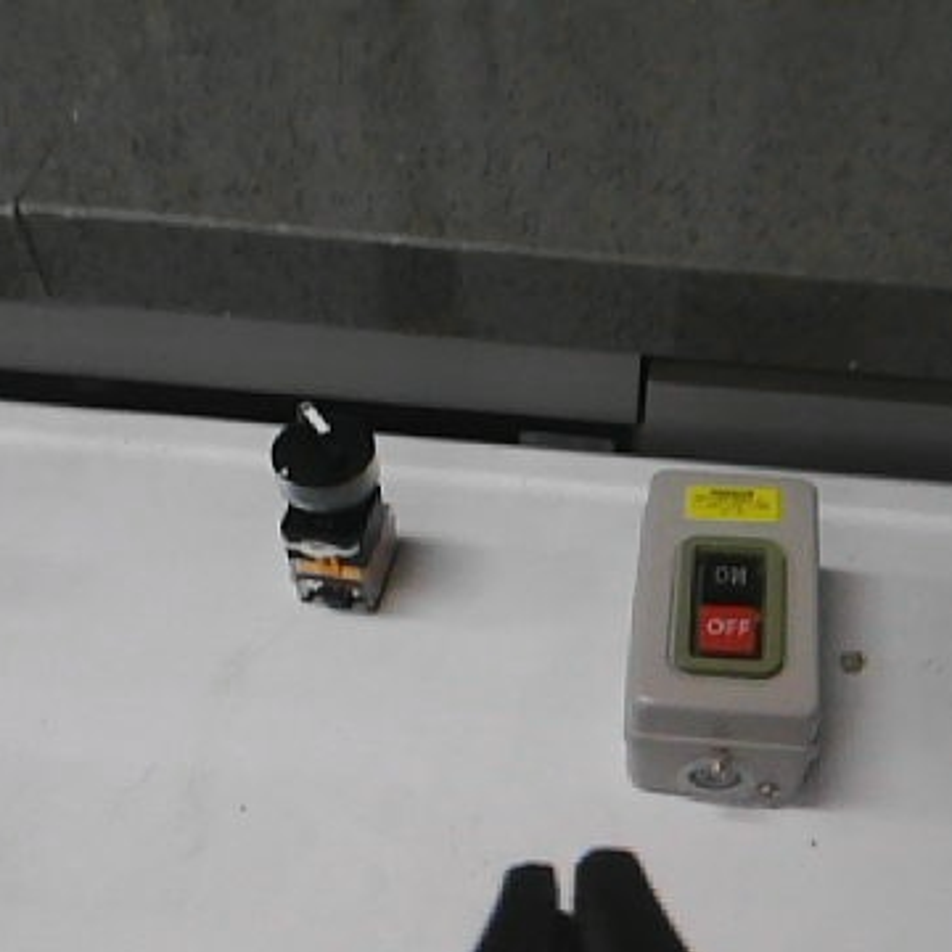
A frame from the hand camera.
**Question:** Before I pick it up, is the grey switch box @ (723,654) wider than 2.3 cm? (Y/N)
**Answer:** Y

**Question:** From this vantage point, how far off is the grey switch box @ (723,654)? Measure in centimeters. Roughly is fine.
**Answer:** 39 cm

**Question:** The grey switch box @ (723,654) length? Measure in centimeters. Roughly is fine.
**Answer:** 11 cm

